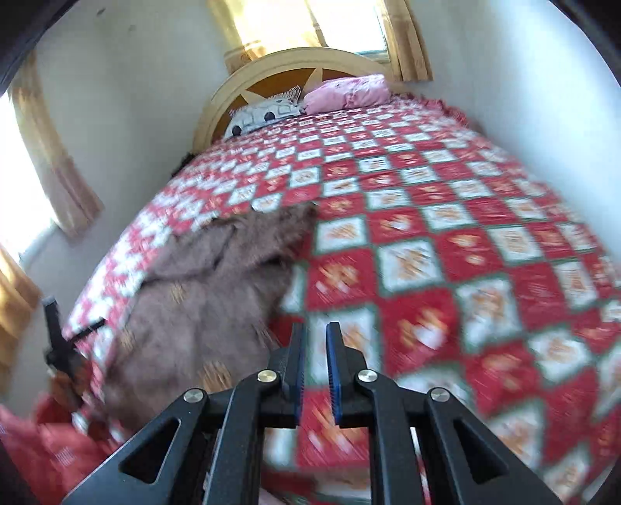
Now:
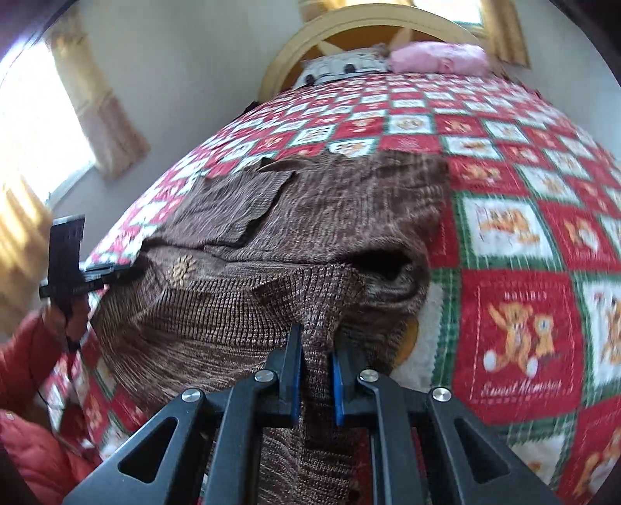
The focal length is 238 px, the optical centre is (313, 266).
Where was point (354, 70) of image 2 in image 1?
[273, 117]
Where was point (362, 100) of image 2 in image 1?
[276, 155]
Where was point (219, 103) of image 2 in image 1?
[158, 155]
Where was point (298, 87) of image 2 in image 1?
[227, 138]
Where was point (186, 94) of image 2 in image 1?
[130, 149]
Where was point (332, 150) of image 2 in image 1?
[254, 207]
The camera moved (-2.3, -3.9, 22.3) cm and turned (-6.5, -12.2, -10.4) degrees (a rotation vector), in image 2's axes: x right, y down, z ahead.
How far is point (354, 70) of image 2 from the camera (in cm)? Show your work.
Same point in image 1: (273, 117)
Lens distortion: too large to triangulate
Depth ~ 100.7 cm
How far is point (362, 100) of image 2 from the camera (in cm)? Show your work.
Same point in image 1: (276, 155)
Lens distortion: too large to triangulate
Depth ~ 55.4 cm
